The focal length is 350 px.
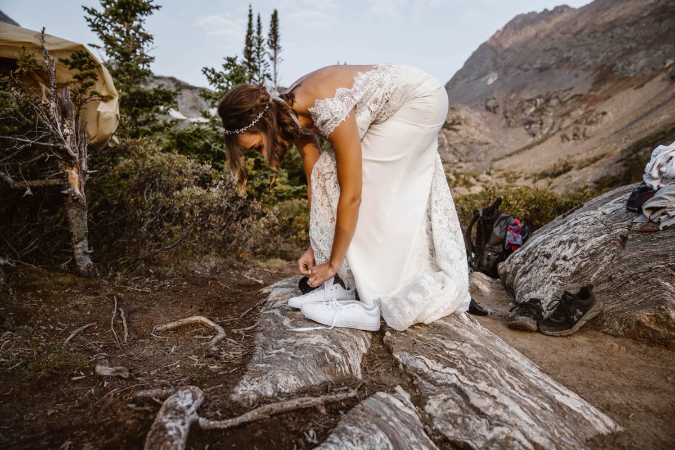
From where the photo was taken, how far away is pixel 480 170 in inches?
1406

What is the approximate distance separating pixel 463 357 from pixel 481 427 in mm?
434

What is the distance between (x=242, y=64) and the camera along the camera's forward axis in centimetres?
726

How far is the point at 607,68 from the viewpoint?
39594 millimetres

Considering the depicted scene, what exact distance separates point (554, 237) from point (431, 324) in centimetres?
207

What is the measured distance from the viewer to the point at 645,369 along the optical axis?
207 centimetres

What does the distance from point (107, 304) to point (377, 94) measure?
229cm

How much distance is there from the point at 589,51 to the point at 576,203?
172 ft

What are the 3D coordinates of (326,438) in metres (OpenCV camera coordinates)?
(-0.04, 0.81, 1.35)

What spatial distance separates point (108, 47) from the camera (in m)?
6.96

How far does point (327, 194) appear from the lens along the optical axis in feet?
8.02

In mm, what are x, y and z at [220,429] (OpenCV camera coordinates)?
(-435, 763, 1324)

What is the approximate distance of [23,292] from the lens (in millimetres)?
2252

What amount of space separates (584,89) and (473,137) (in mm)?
12174

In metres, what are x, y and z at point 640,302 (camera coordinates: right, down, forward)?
(2.09, 0.53, 2.45)

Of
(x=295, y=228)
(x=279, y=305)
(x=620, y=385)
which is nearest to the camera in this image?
(x=620, y=385)

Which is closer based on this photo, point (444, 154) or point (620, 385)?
point (620, 385)

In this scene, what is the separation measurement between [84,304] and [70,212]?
2.27 ft

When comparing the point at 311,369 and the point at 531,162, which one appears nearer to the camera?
the point at 311,369

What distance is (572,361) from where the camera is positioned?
215cm

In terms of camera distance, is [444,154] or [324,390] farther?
[444,154]

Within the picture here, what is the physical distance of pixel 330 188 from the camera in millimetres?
2404

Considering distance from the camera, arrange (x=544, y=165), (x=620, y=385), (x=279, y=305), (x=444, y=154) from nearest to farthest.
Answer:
(x=620, y=385)
(x=279, y=305)
(x=544, y=165)
(x=444, y=154)
